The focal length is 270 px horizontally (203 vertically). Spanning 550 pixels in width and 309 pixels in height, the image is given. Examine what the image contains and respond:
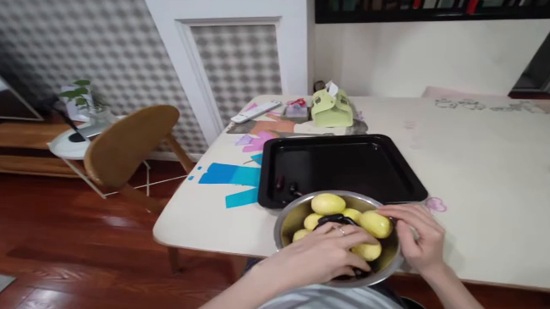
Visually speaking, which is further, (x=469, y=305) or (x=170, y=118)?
(x=170, y=118)

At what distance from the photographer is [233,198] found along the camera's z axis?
571 millimetres

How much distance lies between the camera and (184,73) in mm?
1277

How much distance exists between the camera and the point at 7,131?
1717mm

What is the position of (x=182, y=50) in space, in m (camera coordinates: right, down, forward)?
(-0.404, -0.604, 1.189)

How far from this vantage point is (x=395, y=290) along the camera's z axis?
500 mm

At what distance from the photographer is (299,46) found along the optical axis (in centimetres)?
104.9

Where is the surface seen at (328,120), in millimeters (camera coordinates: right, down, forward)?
(161, -136, 787)

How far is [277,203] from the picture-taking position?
54.4 cm

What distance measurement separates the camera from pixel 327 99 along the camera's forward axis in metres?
0.765

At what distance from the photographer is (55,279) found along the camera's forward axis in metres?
1.248

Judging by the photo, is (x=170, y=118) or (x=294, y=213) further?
(x=170, y=118)

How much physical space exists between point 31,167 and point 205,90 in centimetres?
141.6

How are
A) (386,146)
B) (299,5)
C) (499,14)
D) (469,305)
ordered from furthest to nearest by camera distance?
(499,14) → (299,5) → (386,146) → (469,305)

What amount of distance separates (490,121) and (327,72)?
877 mm

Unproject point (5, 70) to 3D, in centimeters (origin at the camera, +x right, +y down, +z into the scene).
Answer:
(-147.3, -61.5, 155.7)

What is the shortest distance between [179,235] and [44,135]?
5.796 ft

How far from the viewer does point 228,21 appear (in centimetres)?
105.9

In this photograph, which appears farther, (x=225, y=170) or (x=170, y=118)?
(x=170, y=118)

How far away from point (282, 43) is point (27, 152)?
1830mm

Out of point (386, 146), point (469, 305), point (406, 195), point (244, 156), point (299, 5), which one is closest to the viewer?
point (469, 305)

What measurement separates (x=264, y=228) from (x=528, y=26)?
1.586 metres

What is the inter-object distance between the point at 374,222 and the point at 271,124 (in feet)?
1.733
